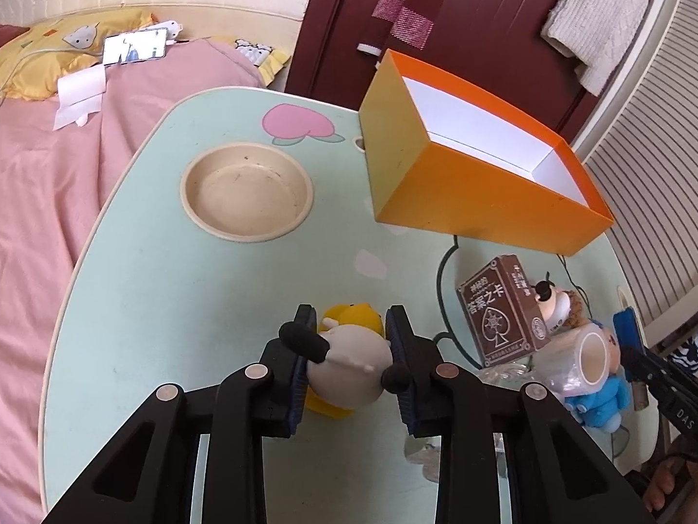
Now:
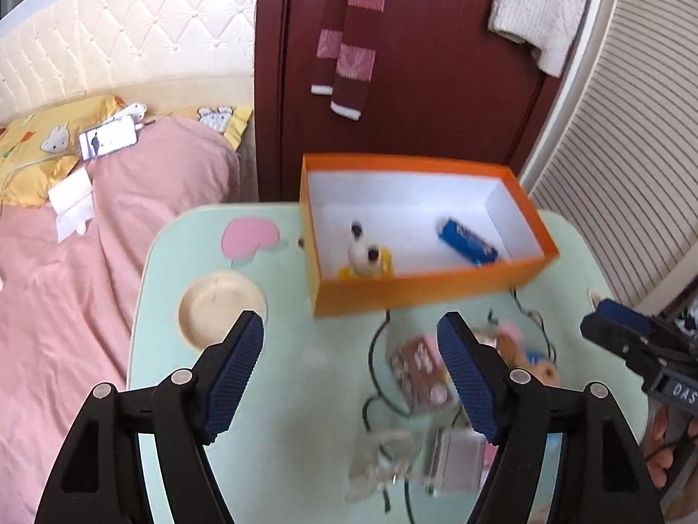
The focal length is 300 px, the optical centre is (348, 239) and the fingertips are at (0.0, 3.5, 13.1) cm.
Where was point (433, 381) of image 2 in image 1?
[532, 308]
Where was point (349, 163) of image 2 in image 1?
[434, 80]
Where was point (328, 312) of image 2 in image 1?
[394, 217]
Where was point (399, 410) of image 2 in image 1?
[469, 357]
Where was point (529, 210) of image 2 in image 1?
[584, 178]
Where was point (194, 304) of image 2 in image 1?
[209, 179]
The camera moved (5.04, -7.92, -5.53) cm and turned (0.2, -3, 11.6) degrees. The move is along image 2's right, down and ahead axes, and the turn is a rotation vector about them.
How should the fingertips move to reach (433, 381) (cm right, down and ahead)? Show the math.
In image 1: (532, 308)
Lens distortion: too large to triangulate
Depth ≈ 18.2 cm
Right of the camera ≈ 5.8 cm
Down from the camera ≈ 9.6 cm
Offset = (right, down, depth) − fingertips = (5.8, 9.6, 18.2) − (0.0, 3.5, 13.1) = (5.8, 6.1, 5.1) cm
Between the fingers? no
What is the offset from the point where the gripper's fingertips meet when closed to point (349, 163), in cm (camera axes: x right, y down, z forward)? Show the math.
In image 1: (434, 80)
Lens distortion: too large to triangulate
Depth ≈ 27.1 cm
Right of the camera = (x − centre x) × depth ÷ focal length = (349 − 348) × 27.1 ÷ 300 = 0.1 cm
Down from the camera = (y − centre y) × depth ÷ focal length = (163 − 239) × 27.1 ÷ 300 = -6.9 cm
Offset = (right, down, depth) − fingertips = (0.1, -6.9, 27.1) − (0.0, 3.5, 13.1) = (0.1, -10.4, 14.0) cm
Between the fingers? no
